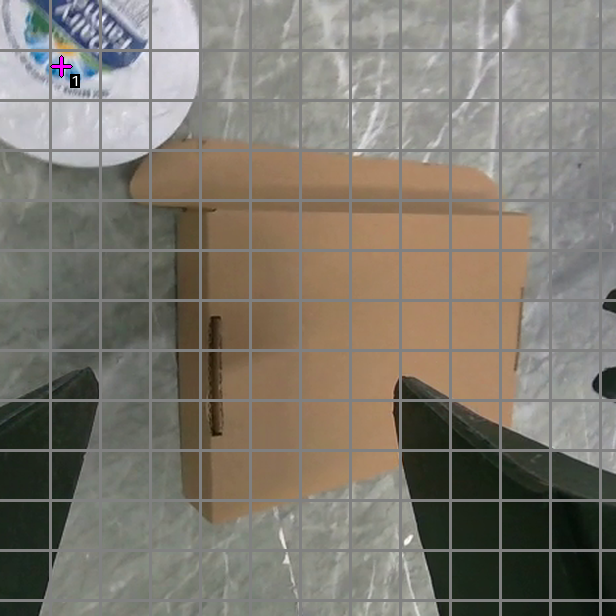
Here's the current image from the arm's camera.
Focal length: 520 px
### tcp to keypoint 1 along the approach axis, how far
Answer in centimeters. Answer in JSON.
{"answer_cm": 6.2}

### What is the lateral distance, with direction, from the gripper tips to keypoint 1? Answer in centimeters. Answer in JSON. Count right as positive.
{"right_cm": -5.0}

